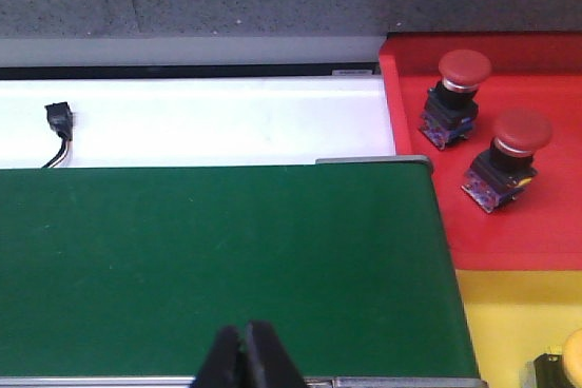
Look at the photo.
Imagine wiping the image blank with a sideways stroke beginning at the right border. Does the red tray seen at (x=540, y=236) vanish ahead of the centre point?
Answer: Yes.
In a left-to-right mirrored copy of this picture, which half holds the red tray seen at (x=540, y=236): left or right?
Answer: Left.
